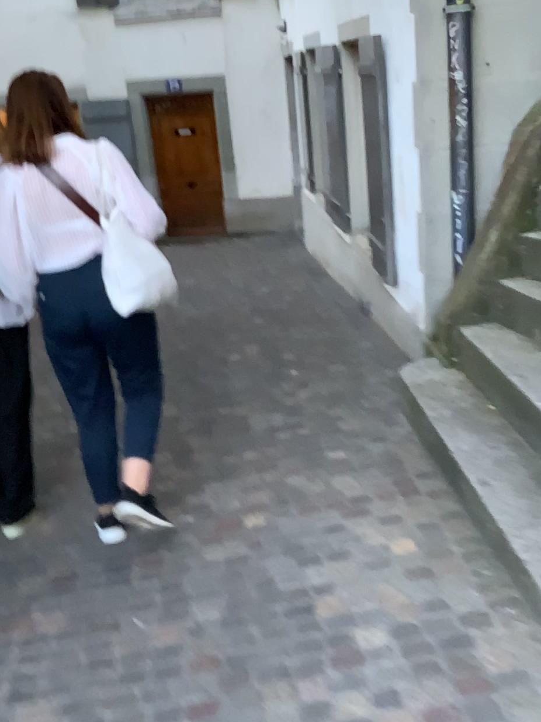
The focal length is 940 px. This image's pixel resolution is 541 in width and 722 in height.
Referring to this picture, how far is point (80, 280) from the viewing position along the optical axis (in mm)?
3211

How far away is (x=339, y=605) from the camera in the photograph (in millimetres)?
2861

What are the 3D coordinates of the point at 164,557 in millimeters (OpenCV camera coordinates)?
(-378, 700, 3394)

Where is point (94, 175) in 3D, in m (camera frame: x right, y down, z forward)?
(-0.58, -0.62, 3.15)

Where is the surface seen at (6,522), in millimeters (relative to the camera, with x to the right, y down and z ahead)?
(-1046, 639, 3800)

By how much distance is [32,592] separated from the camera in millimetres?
3269

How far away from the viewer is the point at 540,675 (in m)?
2.36

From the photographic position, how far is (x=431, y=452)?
12.8 ft

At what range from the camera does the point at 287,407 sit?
494cm

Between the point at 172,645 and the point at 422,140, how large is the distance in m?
2.91

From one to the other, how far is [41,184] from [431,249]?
2.20 meters

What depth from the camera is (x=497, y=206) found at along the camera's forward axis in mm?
4261

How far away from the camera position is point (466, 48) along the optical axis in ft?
14.7

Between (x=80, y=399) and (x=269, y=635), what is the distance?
114 centimetres

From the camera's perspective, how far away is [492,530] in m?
2.98
